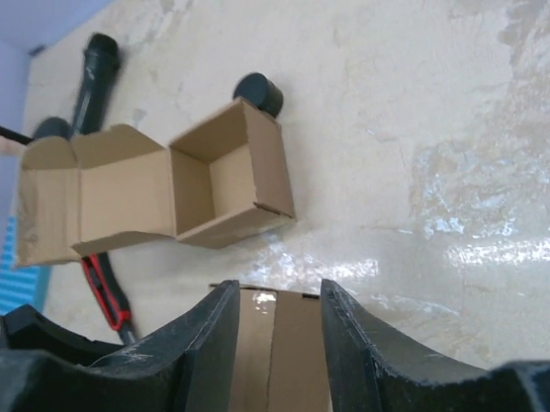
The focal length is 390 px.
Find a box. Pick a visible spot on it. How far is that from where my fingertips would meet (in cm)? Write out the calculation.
Where the fingertips would meet: pixel (278, 290), depth ≈ 14.9 cm
Box: pixel (108, 190), depth ≈ 40.7 cm
Ahead = object depth - fingertip depth = 40.7 - 14.9 = 25.8 cm
Right of the fingertips ≈ -18.1 cm
Down from the fingertips ≈ -7.4 cm
Straight-line distance = √(ahead² + right² + down²) = √(25.8² + (-18.1)² + (-7.4)²) = 32.4 cm
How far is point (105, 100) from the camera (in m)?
0.585
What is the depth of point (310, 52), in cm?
40.6
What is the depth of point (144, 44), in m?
0.571
